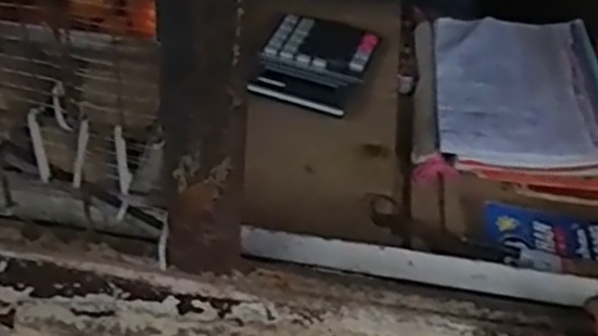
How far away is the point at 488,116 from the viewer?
2.482 ft

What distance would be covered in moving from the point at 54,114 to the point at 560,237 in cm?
43.3

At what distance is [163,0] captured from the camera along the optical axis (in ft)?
1.293

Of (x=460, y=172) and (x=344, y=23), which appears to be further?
(x=344, y=23)

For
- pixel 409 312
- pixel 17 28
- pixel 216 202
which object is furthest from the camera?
pixel 409 312

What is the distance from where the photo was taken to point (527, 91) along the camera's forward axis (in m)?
0.782

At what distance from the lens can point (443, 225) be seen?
70.6 cm

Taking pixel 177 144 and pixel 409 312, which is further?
pixel 409 312

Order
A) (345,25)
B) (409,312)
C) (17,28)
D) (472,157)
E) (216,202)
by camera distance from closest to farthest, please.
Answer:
(17,28) < (216,202) < (409,312) < (472,157) < (345,25)

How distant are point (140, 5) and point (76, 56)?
5.9 cm

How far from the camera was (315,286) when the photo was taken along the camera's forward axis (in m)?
0.544

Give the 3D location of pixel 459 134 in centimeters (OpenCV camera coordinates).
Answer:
(14.6, -3.0, 74.4)

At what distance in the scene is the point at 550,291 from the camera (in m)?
0.582

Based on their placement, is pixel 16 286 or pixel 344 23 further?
pixel 344 23

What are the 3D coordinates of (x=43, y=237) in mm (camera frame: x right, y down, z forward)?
(-173, 48, 542)

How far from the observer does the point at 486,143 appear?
29.02 inches

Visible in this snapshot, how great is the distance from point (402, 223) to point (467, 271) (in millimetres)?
113

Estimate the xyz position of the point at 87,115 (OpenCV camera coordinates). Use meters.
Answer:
(-0.122, -0.030, 0.460)

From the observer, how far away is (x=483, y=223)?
68.5 cm

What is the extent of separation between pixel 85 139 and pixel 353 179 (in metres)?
0.293

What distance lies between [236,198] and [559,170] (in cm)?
35.4

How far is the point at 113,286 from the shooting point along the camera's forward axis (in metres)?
0.538

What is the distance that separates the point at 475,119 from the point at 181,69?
40.5cm
